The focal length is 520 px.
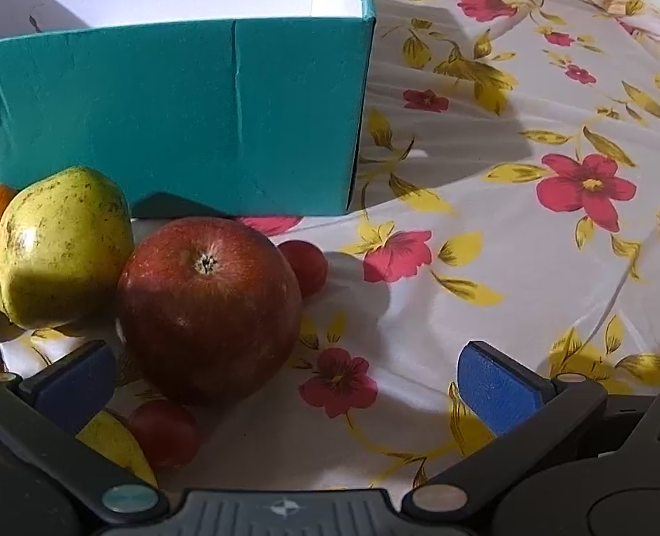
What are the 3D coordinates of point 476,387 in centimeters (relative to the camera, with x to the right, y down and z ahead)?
(3.6, 3.0, 12.4)

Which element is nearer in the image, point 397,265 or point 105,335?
point 105,335

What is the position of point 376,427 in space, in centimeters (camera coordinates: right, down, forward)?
(1.9, 6.3, 20.3)

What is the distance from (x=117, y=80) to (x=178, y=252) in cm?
7.6

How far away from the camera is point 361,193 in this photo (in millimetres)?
279

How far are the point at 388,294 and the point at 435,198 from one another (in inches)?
2.80

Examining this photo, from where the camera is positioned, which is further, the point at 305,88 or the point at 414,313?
the point at 414,313

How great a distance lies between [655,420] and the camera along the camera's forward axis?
71 mm

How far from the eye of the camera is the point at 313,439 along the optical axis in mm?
198

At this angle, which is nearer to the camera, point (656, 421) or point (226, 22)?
point (656, 421)

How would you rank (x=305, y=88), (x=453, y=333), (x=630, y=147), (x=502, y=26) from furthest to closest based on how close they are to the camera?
(x=502, y=26) > (x=630, y=147) > (x=453, y=333) > (x=305, y=88)

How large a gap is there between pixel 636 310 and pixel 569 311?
0.148 feet

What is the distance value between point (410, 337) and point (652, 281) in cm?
15.5

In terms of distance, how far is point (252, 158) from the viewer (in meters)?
0.232

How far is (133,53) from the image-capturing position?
17.9 cm

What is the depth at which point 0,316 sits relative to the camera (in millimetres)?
209

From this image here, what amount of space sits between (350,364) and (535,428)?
0.477 ft

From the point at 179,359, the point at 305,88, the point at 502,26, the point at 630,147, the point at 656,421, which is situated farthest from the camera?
the point at 502,26

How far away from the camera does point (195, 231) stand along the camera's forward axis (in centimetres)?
18.4

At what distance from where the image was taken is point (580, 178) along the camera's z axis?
1.014ft

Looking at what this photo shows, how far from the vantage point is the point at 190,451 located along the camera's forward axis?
6.98 inches

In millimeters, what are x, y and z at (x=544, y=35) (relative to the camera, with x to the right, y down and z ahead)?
(207, -212, 432)
